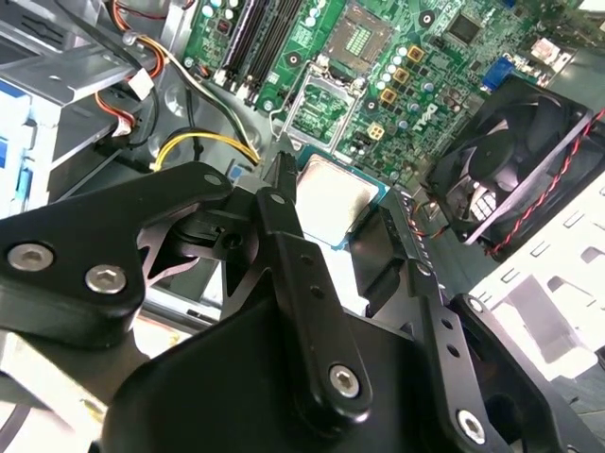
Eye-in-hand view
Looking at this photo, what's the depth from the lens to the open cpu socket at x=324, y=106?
Depth: 0.320 metres.

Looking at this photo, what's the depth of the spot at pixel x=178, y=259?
Depth: 0.105 metres.

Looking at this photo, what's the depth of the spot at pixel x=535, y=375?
Depth: 0.098 metres.

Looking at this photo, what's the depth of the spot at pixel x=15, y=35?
Depth: 0.210 metres.

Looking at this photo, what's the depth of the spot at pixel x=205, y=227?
Depth: 0.107 metres.

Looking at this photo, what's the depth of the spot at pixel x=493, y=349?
Depth: 0.107 metres.

